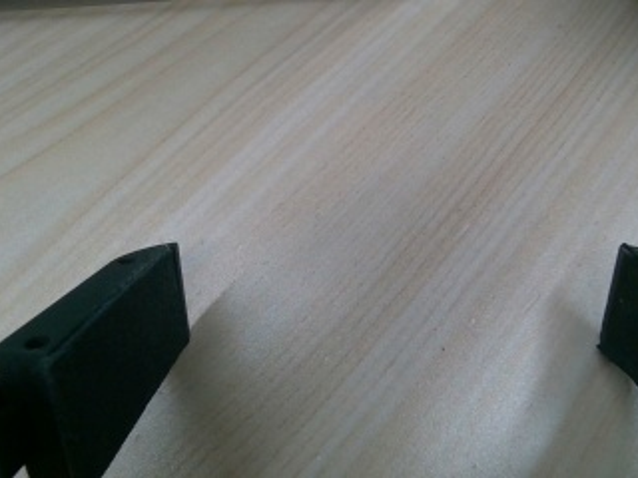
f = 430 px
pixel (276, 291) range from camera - 11 cm
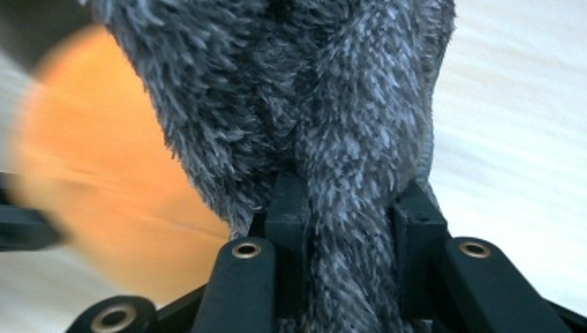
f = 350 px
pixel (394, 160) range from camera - 8 cm
